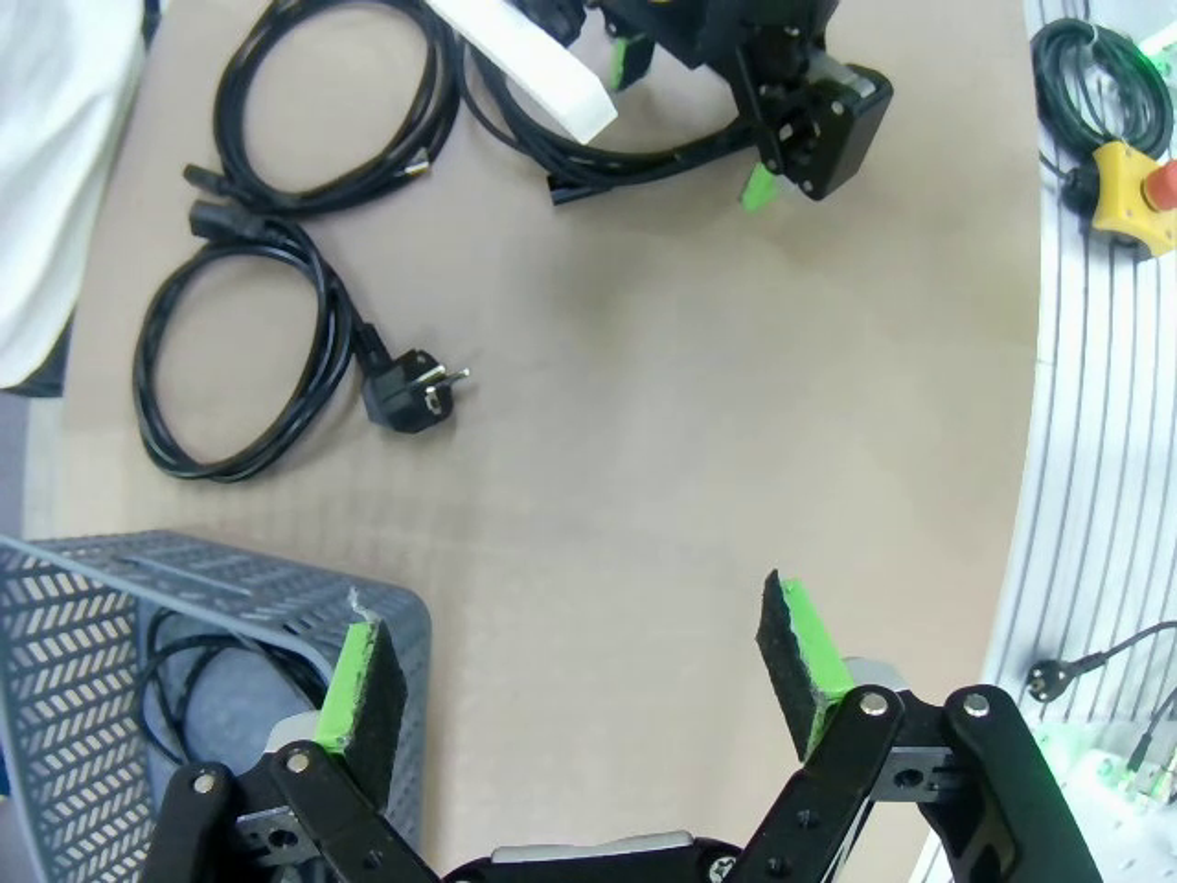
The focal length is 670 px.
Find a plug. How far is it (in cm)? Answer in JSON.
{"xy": [407, 390], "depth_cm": 30.1}
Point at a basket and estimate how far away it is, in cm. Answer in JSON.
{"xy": [79, 598], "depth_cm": 29.7}
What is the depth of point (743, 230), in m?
0.317
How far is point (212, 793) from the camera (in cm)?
8.0
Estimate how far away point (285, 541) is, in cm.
34.0
